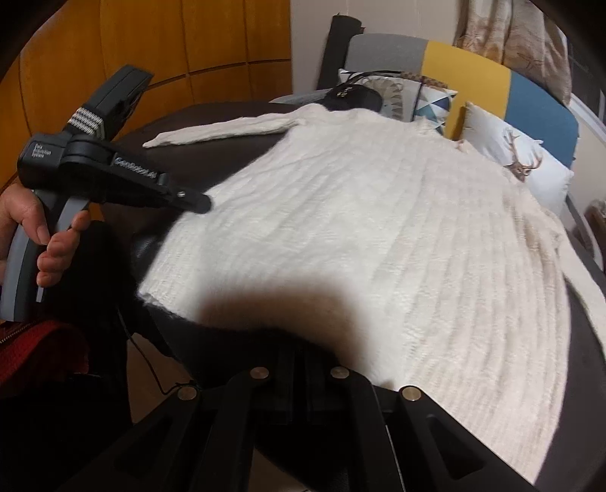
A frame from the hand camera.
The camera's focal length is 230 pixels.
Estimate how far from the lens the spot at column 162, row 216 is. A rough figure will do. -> 21cm
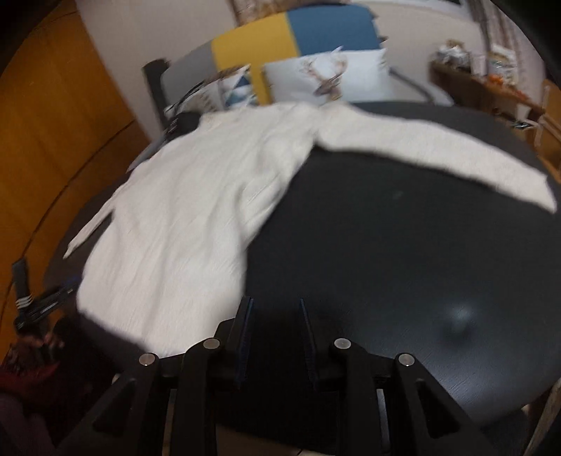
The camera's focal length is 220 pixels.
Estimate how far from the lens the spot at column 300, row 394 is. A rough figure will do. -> 11cm
